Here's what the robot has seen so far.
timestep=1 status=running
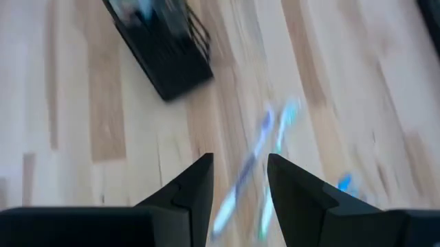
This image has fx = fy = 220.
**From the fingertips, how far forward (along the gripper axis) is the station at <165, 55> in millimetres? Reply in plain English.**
Along the gripper's pointing direction, the station at <165, 55> lies ahead of the fingertips by 237 mm.

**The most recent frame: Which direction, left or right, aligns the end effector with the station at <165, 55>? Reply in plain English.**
Relative to the gripper, the station at <165, 55> is on the left.

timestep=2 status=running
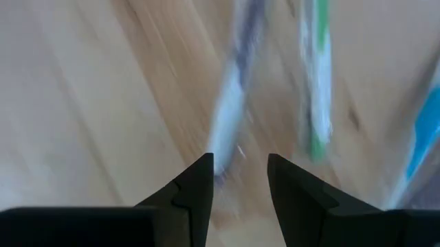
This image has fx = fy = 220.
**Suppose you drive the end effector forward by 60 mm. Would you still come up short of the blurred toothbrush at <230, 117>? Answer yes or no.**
no

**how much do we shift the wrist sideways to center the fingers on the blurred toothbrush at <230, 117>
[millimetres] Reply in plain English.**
Compared with the fingertips, the blurred toothbrush at <230, 117> sits off to the side by 5 mm left.

